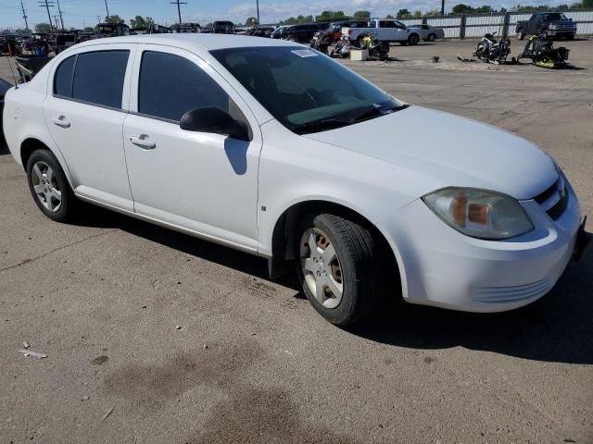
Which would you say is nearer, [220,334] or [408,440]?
[408,440]

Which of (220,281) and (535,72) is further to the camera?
(535,72)

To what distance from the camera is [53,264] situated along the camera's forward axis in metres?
4.37

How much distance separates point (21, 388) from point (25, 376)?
0.37 ft

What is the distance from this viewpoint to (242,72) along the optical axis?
3629 mm

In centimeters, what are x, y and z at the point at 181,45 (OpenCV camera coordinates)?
(-84, -128, 385)

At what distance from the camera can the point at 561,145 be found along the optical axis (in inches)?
309

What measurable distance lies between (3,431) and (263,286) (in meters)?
1.86

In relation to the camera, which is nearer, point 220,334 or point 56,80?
point 220,334

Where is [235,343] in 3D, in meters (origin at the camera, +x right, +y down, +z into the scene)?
(-0.37, 0.74, 3.22)

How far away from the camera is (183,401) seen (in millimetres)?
2730

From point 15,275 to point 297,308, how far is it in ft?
7.64

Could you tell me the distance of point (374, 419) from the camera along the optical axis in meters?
2.56

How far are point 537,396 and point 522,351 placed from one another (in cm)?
40

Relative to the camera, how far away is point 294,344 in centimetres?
318

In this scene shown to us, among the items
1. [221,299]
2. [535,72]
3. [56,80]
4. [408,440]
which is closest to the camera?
[408,440]

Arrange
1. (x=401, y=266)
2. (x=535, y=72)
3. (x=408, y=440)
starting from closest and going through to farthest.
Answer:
1. (x=408, y=440)
2. (x=401, y=266)
3. (x=535, y=72)

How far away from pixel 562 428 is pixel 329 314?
1.39 meters

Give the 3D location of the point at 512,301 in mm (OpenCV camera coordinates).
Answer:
(1150, 421, 2812)

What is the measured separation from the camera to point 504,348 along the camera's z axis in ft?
10.1

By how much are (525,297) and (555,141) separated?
246 inches

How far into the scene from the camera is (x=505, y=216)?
2.74 metres

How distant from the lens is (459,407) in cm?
262
